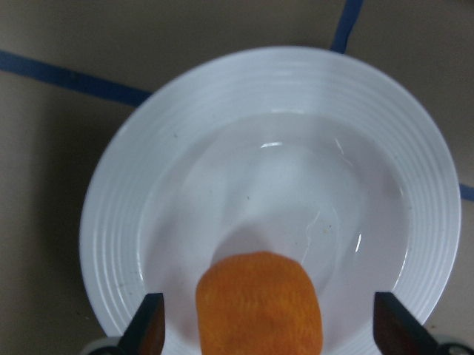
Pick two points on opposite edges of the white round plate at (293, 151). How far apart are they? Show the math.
Real span ≈ 21.0 cm
Opposite edges: (86, 201), (459, 201)
Apparent span = 459 - 86 = 373 px
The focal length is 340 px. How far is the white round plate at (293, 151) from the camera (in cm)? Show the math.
Depth = focal length × real span / apparent span = 340 × 21.0 / 373 = 19.1 cm
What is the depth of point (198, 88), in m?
0.166
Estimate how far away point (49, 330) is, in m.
0.228
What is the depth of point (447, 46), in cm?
21.2
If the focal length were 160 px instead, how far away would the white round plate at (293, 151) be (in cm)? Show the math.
Depth = focal length × real span / apparent span = 160 × 21.0 / 373 = 9.0 cm
